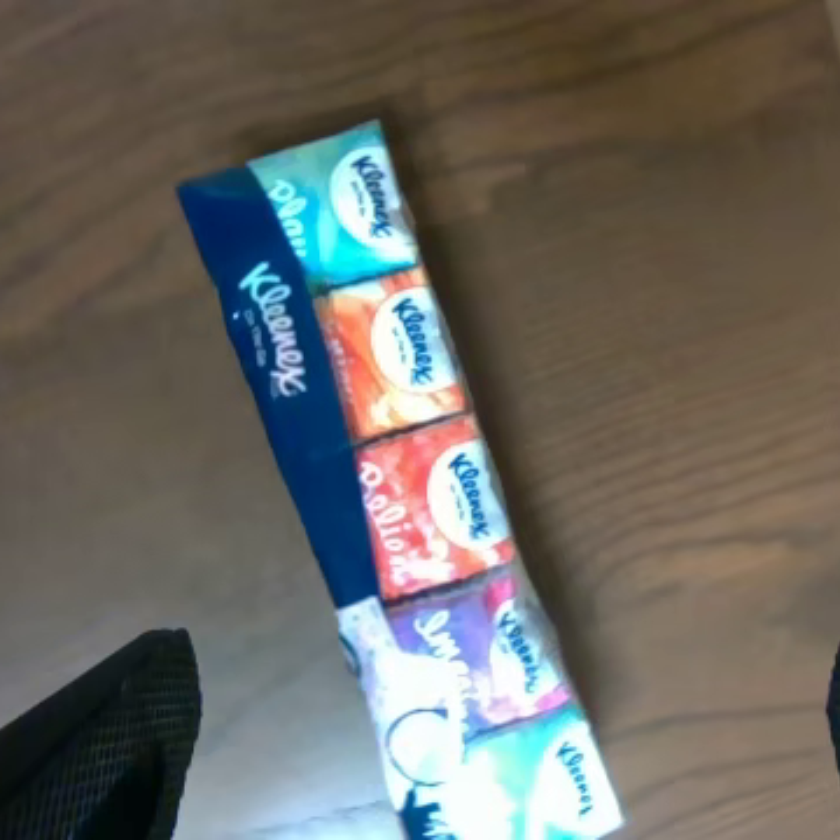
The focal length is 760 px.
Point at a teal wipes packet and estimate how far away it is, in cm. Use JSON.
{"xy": [325, 178], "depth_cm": 25.3}
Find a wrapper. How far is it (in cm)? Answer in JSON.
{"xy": [495, 773], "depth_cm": 25.5}
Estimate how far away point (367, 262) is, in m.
0.255
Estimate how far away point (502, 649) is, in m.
0.256
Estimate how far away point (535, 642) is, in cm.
25.9
